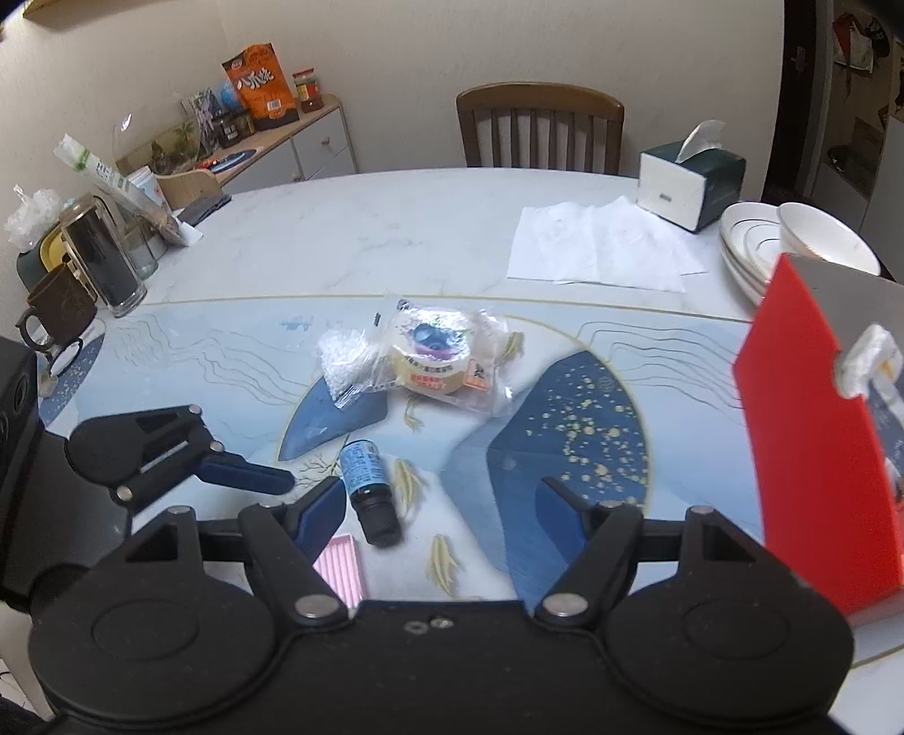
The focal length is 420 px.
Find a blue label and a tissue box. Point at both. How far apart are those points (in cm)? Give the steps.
Blue label: pixel (361, 463), depth ≈ 23.6 cm
Tissue box: pixel (692, 181), depth ≈ 34.8 cm
Offset in the image plane ≈ 40.5 cm
Depth offset = 34.8 - 23.6 = 11.2 cm
Distance = √(offset in the image plane² + depth offset²) = √(40.5² + 11.2²) = 42.0 cm
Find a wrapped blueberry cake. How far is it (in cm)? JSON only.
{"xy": [431, 355], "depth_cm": 26.3}
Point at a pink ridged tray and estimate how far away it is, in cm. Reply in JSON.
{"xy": [340, 565], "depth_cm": 21.8}
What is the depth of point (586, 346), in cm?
30.3
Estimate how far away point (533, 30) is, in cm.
76.9
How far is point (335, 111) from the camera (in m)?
1.014
